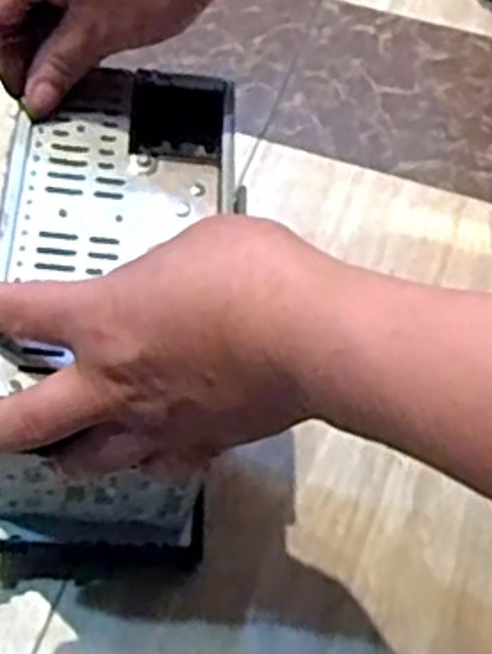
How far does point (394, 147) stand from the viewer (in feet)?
2.318

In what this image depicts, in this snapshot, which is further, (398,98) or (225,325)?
(398,98)

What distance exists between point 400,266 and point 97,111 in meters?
0.268

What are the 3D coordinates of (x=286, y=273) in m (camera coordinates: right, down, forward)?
(0.013, -0.018, 0.330)

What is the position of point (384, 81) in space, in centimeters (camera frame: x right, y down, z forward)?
(10.2, -18.3, 73.8)

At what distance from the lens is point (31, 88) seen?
1.480 feet

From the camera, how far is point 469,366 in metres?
0.278

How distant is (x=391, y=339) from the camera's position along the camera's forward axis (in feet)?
0.972

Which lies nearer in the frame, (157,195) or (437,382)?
(437,382)

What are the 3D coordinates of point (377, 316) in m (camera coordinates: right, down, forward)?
(0.039, -0.004, 0.304)

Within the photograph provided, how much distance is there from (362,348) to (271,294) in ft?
0.131

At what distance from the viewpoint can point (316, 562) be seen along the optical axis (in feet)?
1.892

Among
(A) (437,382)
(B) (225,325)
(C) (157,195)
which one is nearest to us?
(A) (437,382)

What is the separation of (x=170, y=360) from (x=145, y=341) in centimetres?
1.1

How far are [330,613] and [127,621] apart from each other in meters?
0.110

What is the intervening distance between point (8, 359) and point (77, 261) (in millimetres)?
55

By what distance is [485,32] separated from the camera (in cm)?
75.5

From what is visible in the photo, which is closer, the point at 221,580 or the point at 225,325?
the point at 225,325

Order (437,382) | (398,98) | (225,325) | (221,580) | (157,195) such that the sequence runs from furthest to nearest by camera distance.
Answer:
(398,98)
(221,580)
(157,195)
(225,325)
(437,382)

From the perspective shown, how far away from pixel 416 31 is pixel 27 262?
1.469 ft

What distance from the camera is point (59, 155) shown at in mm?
454

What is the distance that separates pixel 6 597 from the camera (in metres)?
0.566

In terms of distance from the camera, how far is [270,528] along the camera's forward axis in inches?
22.89
